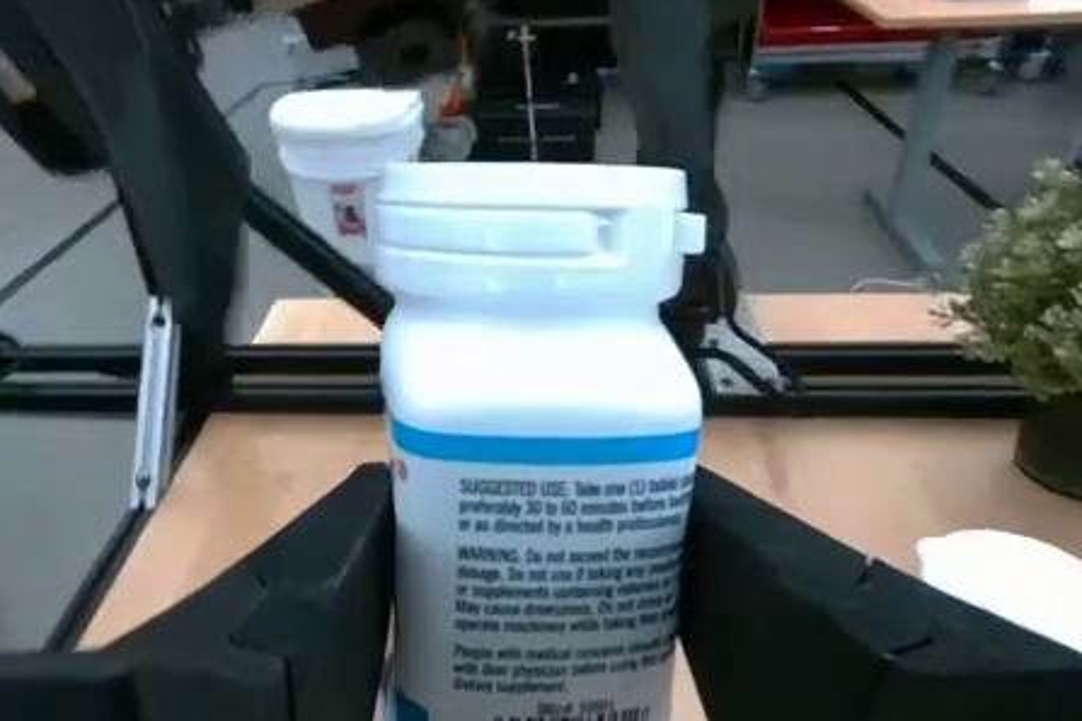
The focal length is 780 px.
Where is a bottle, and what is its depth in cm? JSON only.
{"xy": [543, 398], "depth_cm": 8.3}
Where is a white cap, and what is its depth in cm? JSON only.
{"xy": [543, 231], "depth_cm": 8.3}
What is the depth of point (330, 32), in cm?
17.5
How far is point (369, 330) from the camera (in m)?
0.707
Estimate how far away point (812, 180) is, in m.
3.003
